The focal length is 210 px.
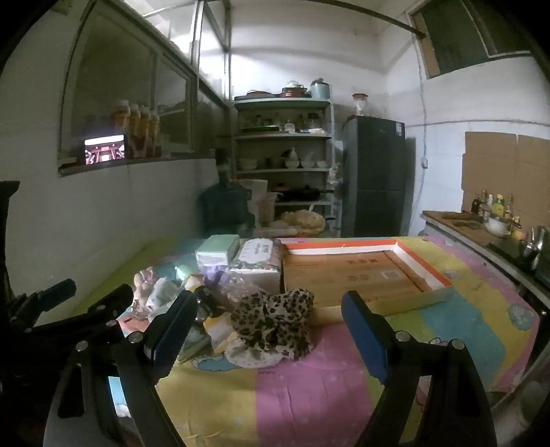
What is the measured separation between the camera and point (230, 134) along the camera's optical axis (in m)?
1.943

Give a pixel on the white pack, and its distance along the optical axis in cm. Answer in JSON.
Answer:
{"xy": [259, 253], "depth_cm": 37.5}

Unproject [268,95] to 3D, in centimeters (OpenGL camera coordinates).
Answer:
(-1.5, 137.3, -176.8)

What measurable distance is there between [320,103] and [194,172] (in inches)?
61.59

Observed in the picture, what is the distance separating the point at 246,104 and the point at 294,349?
2.169m

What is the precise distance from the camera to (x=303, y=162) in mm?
1993

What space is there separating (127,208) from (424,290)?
0.767 m

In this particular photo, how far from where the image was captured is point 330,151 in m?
1.975

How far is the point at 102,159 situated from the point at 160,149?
31.0 centimetres

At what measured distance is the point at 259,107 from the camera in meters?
1.950

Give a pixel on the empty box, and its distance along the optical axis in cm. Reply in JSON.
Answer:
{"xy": [364, 275], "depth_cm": 38.2}

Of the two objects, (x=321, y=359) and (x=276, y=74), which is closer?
(x=321, y=359)

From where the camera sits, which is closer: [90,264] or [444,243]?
[90,264]

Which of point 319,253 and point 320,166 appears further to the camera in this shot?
point 320,166

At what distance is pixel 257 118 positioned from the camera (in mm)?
2093

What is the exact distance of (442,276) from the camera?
306mm

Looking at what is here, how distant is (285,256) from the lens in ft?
1.560

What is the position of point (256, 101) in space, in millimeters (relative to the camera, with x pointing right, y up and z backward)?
(-137, 1304, -1783)

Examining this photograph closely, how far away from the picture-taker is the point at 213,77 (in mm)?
1739
